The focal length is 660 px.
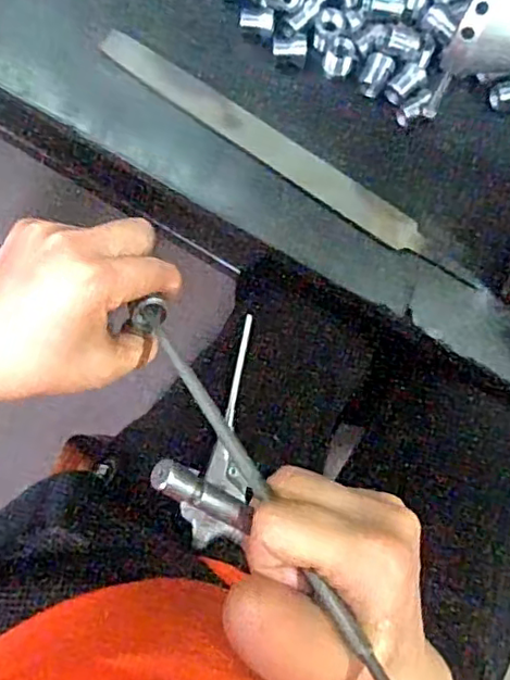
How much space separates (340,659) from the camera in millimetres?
223

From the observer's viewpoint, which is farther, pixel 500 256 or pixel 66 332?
pixel 500 256

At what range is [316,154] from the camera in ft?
1.507

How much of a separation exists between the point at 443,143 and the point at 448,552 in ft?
0.935

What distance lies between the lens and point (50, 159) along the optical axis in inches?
17.98

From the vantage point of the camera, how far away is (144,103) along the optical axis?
1.464 ft

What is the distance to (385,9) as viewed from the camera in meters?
0.442

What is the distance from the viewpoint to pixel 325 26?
449mm

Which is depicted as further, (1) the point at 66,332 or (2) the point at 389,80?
(2) the point at 389,80

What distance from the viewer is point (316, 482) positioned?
261 millimetres

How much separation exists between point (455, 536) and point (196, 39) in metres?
0.395

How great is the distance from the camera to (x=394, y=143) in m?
0.452

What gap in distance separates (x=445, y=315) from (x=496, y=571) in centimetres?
18.7

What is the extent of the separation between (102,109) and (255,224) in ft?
0.432

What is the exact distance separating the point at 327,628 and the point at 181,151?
32.5 cm

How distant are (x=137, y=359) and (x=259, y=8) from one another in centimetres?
27.2

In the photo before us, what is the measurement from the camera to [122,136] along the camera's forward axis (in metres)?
0.444

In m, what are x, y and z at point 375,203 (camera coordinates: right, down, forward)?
(0.078, -0.089, 0.429)

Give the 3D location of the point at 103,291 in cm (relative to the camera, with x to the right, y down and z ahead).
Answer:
(-6.8, -2.2, 29.0)

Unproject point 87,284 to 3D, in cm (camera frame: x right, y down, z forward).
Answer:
(-7.4, -2.5, 28.5)
